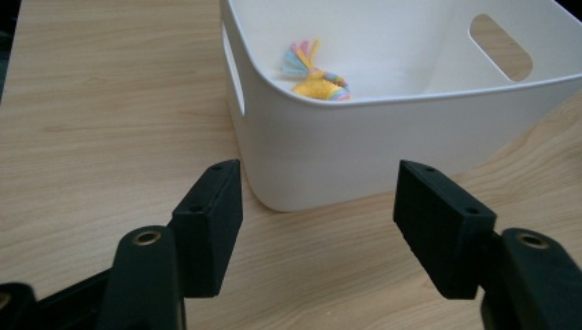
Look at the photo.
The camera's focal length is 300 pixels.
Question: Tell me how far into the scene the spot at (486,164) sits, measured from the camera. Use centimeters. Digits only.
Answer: 33.7

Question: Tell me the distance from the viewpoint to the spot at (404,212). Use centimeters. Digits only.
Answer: 10.2

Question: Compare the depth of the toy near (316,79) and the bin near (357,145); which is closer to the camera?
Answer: bin

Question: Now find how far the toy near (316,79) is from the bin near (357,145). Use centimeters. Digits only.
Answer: 17.4

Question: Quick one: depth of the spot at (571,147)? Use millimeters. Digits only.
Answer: 375

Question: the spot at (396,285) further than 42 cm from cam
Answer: no

